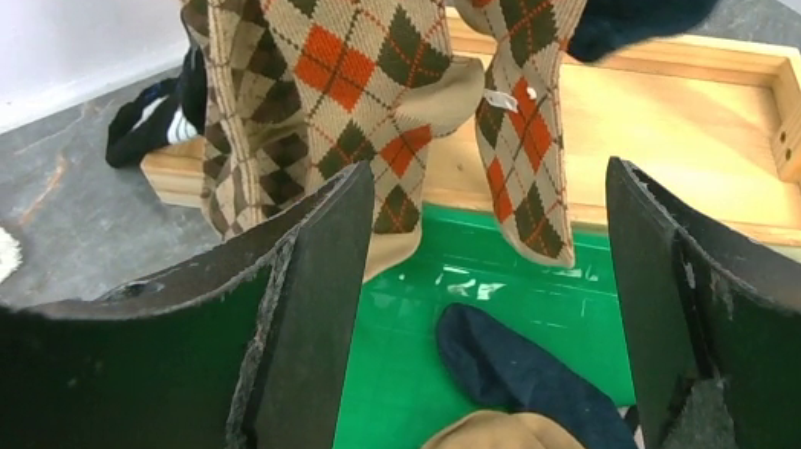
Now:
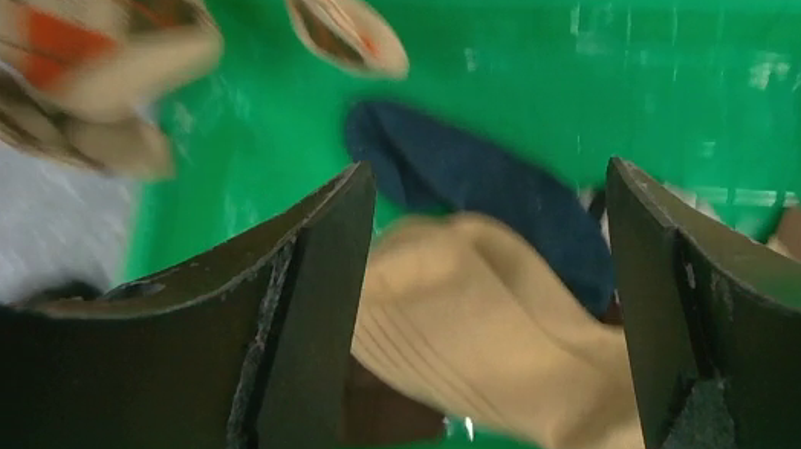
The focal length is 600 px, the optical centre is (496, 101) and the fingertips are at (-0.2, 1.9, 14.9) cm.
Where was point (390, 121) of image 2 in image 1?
[475, 322]
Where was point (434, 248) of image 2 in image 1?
[503, 428]
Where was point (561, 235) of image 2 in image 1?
[604, 441]
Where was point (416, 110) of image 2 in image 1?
[496, 318]
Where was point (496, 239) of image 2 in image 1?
[552, 432]
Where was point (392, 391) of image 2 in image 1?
out of view
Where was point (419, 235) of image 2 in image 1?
[491, 417]
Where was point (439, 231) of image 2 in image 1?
[507, 416]
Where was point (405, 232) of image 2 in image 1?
[482, 415]
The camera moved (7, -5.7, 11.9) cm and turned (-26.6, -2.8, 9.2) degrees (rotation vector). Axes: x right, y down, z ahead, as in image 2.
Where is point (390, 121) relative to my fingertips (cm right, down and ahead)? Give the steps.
In image 1: (475, 322)
Lens distortion: small
Corrected for the turn = (475, 322) rotated by (26.6, 2.8, -9.2) degrees = (517, 33)
Parallax in x = 517 − 390 = 127 px
Pixels from centre = 517 − 496 = 21 px
Depth = (focal length × move right − pixels from centre × move ahead) / parallax = (600 × 7 − 21 × 11.9) / 127 = (4200 − 249.9) / 127 = 3950.1 / 127 = 31.1 cm
Right of the camera = (x − centre x) × depth / focal length = (390 − 496) × 31.1 / 600 = -5.5 cm
Down from the camera = (y − centre y) × depth / focal length = (121 − 101) × 31.1 / 600 = 1.0 cm
From the fingertips = (right, down, depth) − fingertips = (-5.5, 1.0, 31.1) − (-0.2, 1.9, 14.9) = (-5.3, -0.9, 16.2) cm
If I closed now, would that point be between the fingertips? no
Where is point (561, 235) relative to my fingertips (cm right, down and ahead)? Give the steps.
In image 1: (604, 441)
Lens distortion: small
Corrected for the turn = (604, 441) rotated by (26.6, 2.8, -9.2) degrees = (646, 114)
Parallax in y = 114 − 235 = -121 px
Pixels from centre = 114 − 101 = 13 px
Depth = (focal length × move down − pixels from centre × move ahead) / parallax = (600 × (-5.7) − 13 × 11.9) / (-121) = (-3420 − 154.7) / (-121) = -3574.7 / (-121) = 29.5 cm
Right of the camera = (x − centre x) × depth / focal length = (561 − 496) × 29.5 / 600 = 3.2 cm
Down from the camera = (y − centre y) × depth / focal length = (235 − 101) × 29.5 / 600 = 6.6 cm
From the fingertips = (right, down, depth) − fingertips = (3.2, 6.6, 29.5) − (-0.2, 1.9, 14.9) = (3.4, 4.7, 14.6) cm
If I closed now, would that point be between the fingertips? no
